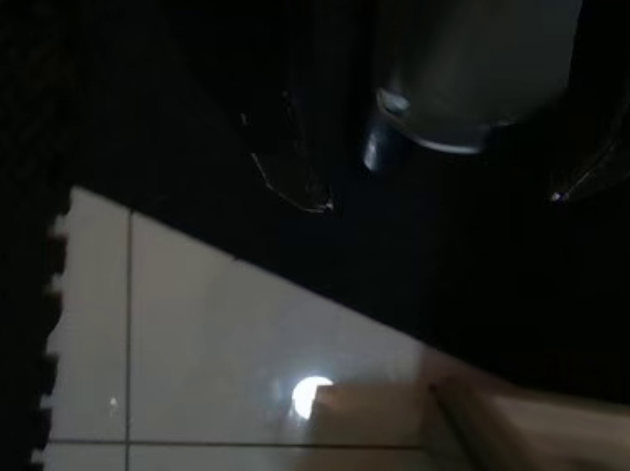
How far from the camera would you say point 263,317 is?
64.6 centimetres
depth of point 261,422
65.3 centimetres
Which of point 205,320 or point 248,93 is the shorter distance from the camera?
point 248,93
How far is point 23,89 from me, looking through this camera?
57.7 centimetres
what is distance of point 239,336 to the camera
64.7 centimetres
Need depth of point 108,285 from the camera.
63.8 centimetres
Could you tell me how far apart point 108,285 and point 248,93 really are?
59.3 centimetres
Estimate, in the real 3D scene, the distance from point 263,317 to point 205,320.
5.6 centimetres
